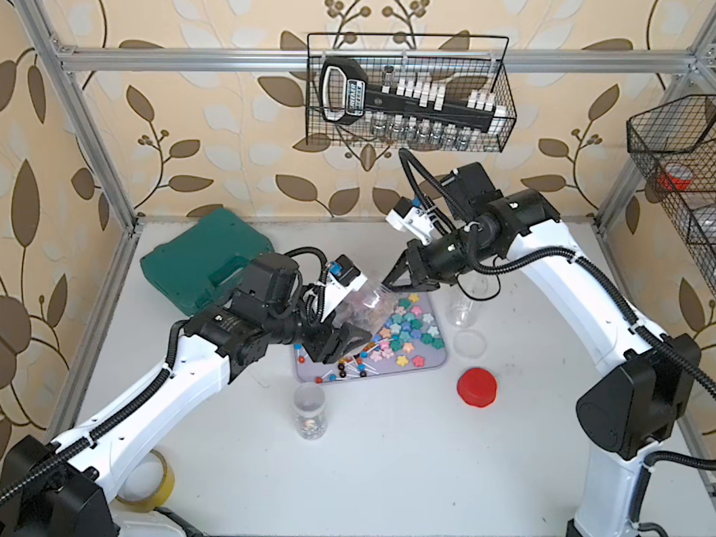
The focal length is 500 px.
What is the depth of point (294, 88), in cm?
98.5
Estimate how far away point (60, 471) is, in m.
0.443
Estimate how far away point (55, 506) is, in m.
0.406
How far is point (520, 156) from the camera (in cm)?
111.5
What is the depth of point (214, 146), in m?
1.096
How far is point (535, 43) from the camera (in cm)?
91.9
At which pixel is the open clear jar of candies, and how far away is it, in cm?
(309, 401), 84.6 cm
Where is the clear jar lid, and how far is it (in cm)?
(471, 344), 101.2 cm
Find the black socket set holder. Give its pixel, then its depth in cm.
(419, 111), 84.9 cm
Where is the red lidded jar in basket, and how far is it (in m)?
(678, 178), 0.825 m
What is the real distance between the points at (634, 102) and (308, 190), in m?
0.714
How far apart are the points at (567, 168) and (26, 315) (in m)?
1.149
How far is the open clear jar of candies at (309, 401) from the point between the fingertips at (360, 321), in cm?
17.7
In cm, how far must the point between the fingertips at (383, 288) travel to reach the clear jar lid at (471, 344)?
32.3
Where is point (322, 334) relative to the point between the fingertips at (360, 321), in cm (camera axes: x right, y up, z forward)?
-5.6, -0.9, -8.8
